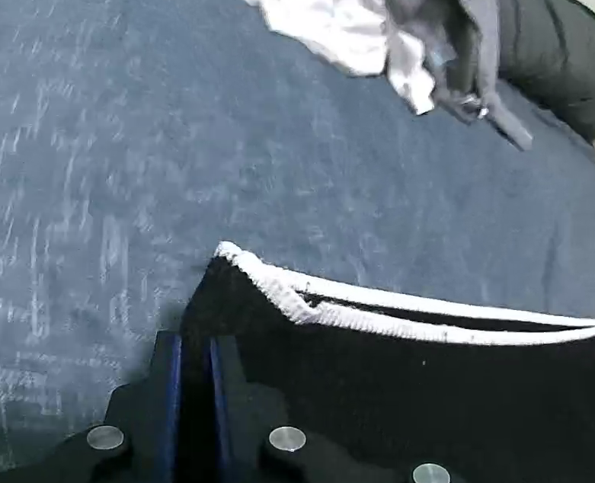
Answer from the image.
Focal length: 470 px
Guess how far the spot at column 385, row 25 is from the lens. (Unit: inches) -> 17.3 inches
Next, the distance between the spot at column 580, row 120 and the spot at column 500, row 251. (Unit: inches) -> 30.1 inches
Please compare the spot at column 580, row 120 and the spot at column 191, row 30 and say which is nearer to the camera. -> the spot at column 191, row 30
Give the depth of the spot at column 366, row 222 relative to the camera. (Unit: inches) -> 11.8 inches
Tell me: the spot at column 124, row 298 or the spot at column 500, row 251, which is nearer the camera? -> the spot at column 124, row 298
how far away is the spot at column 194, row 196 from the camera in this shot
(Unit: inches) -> 8.7 inches
